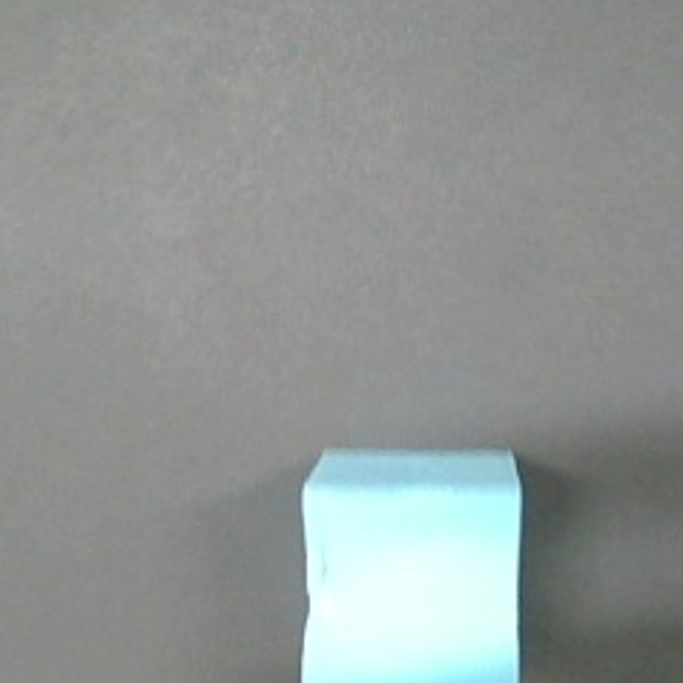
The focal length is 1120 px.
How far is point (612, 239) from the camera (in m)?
0.320
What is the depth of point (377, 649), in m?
0.289
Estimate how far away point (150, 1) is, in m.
0.311
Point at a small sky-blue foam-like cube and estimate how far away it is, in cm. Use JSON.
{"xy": [414, 586], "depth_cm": 28.7}
